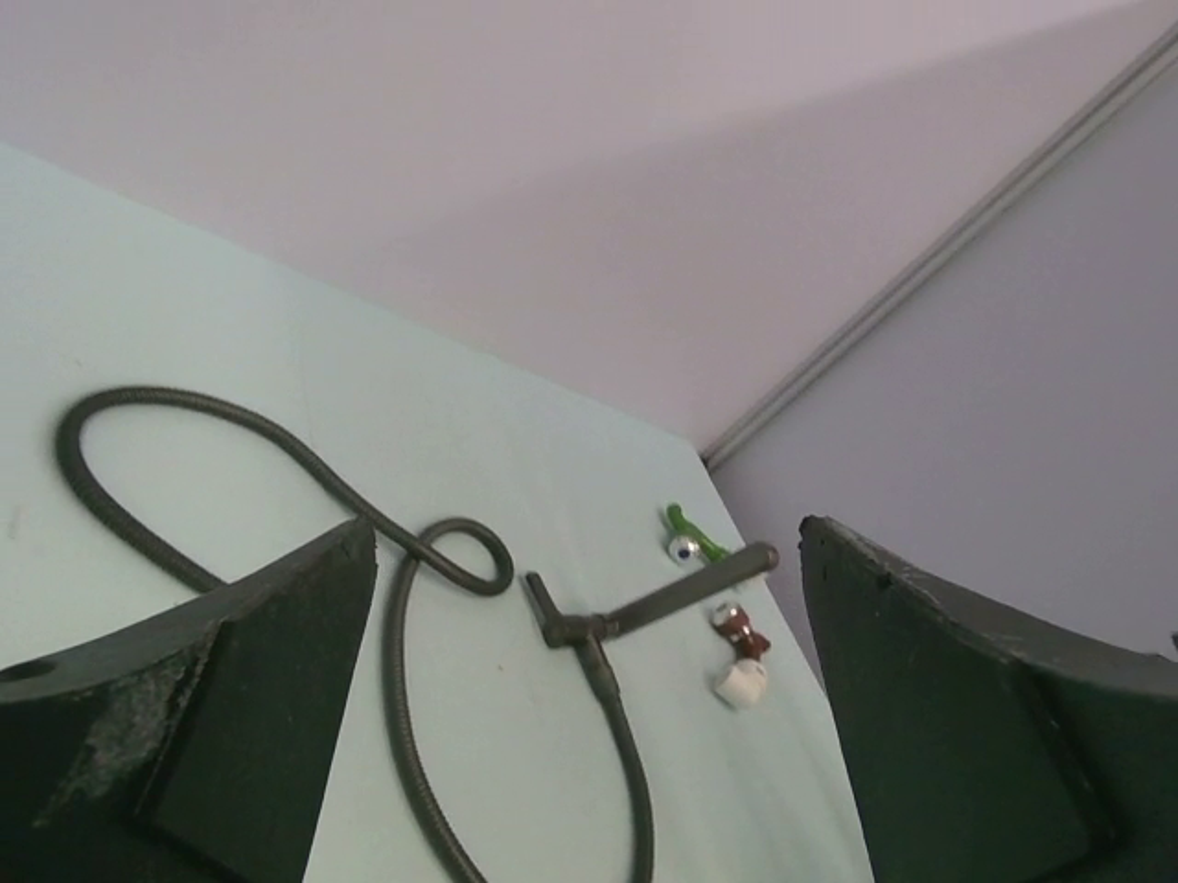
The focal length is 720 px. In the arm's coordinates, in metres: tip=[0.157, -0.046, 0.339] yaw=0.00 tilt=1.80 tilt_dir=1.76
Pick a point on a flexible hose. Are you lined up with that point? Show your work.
Flexible hose: at (87, 488)
Spot straight below the gripper: below the image
Error right in the image ~ -0.137 m
Error up in the image ~ 0.238 m
Image right, in the arm's axes = (cos(yaw), sin(yaw)) = (cos(0.00), sin(0.00)) = (1.000, 0.000)
Image up, in the arm's axes = (-sin(yaw), cos(yaw)) = (0.000, 1.000)
Move = error right * image right + error up * image up = -0.137 * (1.000, 0.000) + 0.238 * (0.000, 1.000) = (-0.137, 0.238) m
Goal = tip + move = (0.157, -0.046) + (-0.137, 0.238) = (0.020, 0.192) m
Distance to move = sqrt((-0.137)**2 + 0.238**2) = 0.275 m
Lined up (within 0.02 m)? 0.275 >= 0.02, so no
